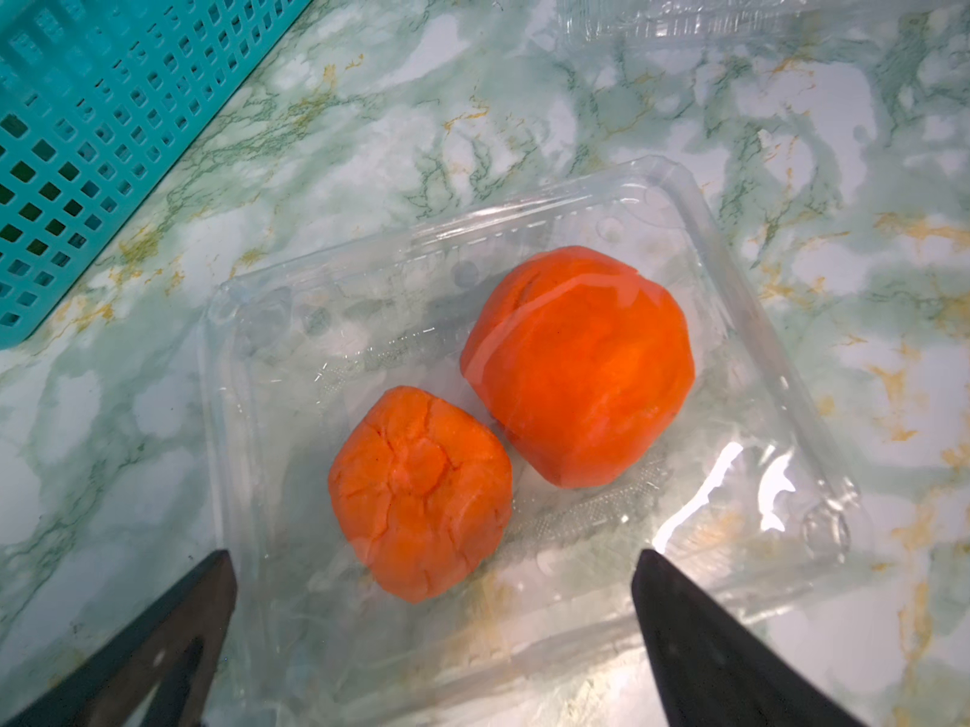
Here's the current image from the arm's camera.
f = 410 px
how far to strafe and how far to raise or lower to aim at the teal basket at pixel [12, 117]
Answer:
150 millimeters to the left / 89 millimeters up
pointing at the container at pixel [351, 322]: required horizontal and vertical move
Answer:
36 millimeters to the left / 7 millimeters up
Is the orange at pixel [420, 473] at a distance of less than 15 millimeters from the tips of the gripper fingers?
Answer:
No
What is the depth gap between the gripper fingertips and the teal basket, along the approach direction only?
Answer:
103 millimeters
How far does the hand have to reach forward to get level with the container at pixel [351, 322]?
Answer:
118 millimeters
